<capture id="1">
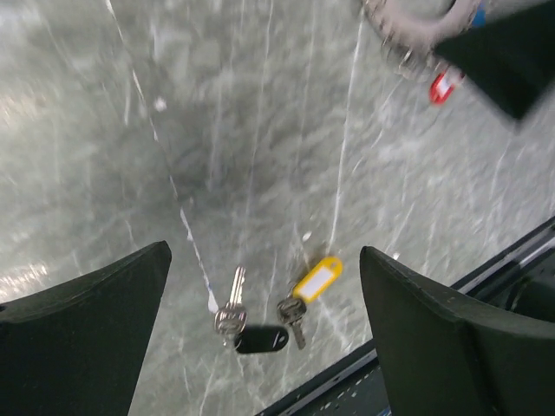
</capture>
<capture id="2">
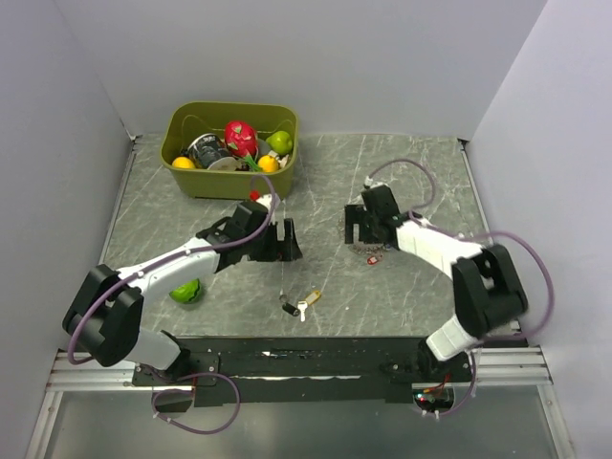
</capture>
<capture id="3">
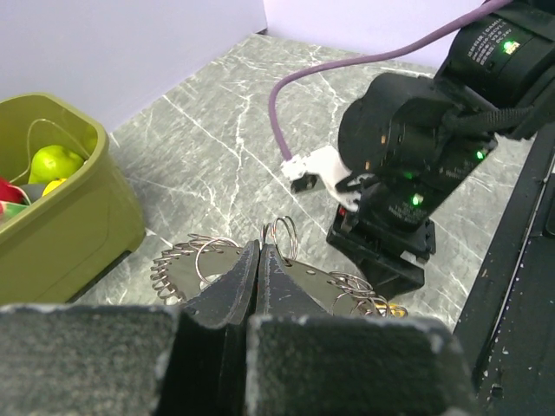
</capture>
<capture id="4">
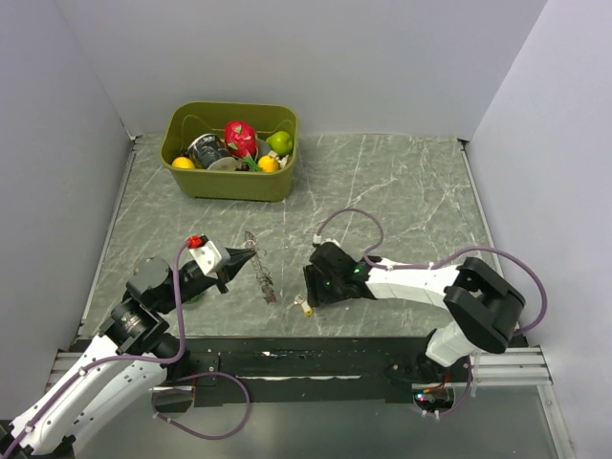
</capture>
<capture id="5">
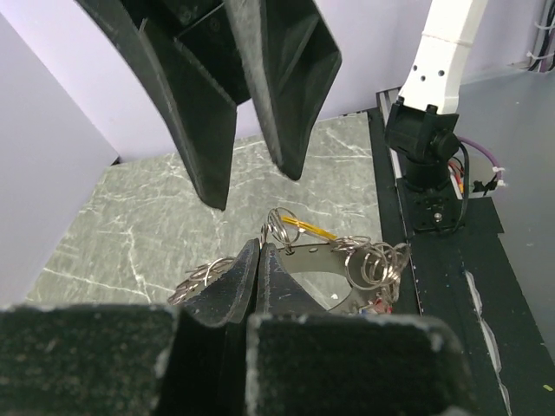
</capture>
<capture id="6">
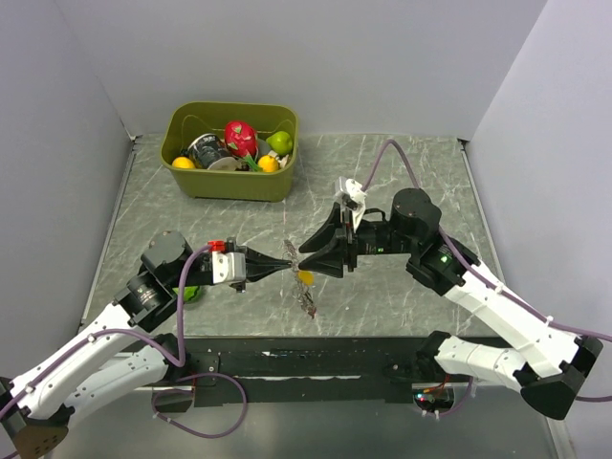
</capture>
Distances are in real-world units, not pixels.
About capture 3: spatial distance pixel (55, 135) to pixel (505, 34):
600 millimeters
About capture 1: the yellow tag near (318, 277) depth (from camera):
270 millimeters
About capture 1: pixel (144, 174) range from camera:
205 millimeters
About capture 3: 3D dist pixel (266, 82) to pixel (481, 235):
526 millimeters
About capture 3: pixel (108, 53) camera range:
647 millimeters
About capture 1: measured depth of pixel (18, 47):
165 millimeters
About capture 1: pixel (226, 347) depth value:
257 millimeters
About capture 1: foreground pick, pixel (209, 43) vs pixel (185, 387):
pixel (209, 43)
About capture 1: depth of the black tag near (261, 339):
268 millimeters
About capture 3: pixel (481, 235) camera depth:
434 millimeters
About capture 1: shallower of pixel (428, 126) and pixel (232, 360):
pixel (232, 360)
